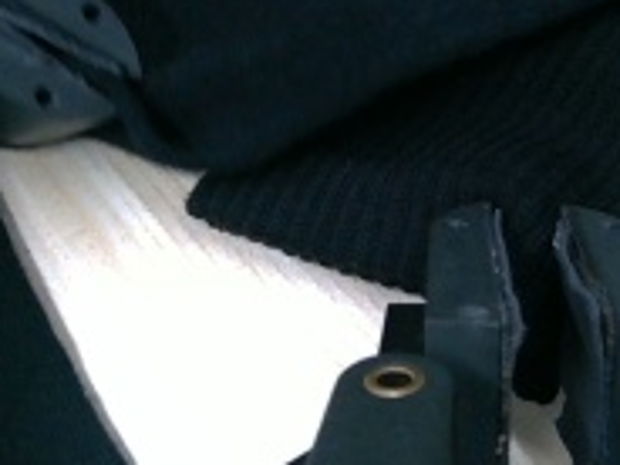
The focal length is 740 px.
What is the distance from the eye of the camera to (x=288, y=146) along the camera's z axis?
11.1 centimetres

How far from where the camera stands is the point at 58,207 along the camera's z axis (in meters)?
0.142

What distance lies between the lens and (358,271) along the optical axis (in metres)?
0.103

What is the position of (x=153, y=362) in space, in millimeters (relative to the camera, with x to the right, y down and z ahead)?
(-24, 21, 125)

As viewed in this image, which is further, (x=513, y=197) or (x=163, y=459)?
(x=163, y=459)

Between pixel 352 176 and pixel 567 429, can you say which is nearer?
pixel 567 429

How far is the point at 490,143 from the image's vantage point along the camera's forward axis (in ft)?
0.339

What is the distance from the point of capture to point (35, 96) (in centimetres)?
10.9

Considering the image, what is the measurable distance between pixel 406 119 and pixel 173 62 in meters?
0.043

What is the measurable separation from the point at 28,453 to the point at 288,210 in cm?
4.8

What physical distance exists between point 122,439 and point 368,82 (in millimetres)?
64

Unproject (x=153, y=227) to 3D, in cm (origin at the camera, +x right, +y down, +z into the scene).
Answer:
(-2.6, -0.1, 13.4)

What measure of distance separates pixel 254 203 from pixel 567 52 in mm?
53

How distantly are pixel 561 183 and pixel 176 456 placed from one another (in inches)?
2.80

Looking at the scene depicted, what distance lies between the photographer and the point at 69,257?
13.7 cm

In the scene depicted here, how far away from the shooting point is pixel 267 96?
4.61 inches

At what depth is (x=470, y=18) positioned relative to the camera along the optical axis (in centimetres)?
11.2

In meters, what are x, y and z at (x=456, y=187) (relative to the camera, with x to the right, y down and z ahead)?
(0.021, -0.006, 0.101)

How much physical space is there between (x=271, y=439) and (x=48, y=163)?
6.8 centimetres

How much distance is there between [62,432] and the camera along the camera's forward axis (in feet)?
0.360

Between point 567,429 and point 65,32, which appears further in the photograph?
point 65,32
